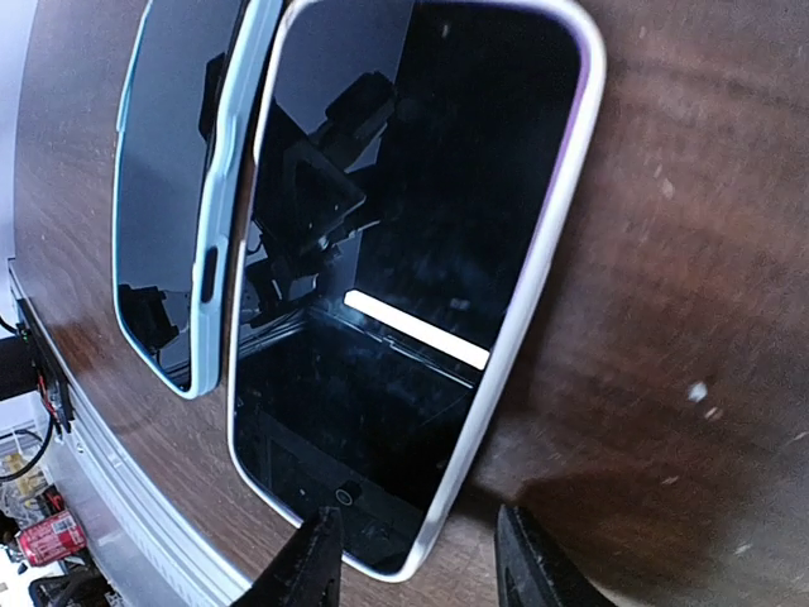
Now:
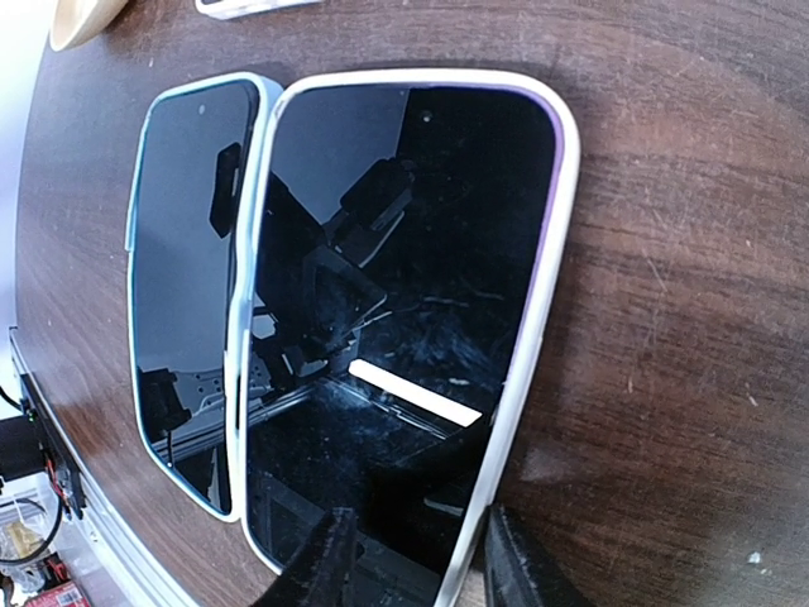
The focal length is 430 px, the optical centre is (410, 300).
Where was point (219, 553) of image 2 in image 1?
[189, 437]
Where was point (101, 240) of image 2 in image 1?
[93, 142]
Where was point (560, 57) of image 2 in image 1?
out of view
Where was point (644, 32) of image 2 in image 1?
out of view
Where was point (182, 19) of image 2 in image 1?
out of view
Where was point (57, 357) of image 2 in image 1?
[52, 273]
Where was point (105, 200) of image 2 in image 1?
[98, 103]
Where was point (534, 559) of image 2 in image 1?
on the gripper
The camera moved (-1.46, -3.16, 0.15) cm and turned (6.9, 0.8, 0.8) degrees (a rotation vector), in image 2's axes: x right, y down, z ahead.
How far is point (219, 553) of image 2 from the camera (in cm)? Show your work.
Match in image 1: (189, 437)
Lens distortion: too large to triangulate
Depth by eye ≈ 16.0 cm
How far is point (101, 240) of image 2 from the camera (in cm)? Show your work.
Match in image 1: (93, 142)
Lens distortion: too large to triangulate
Depth by eye ≈ 19.0 cm
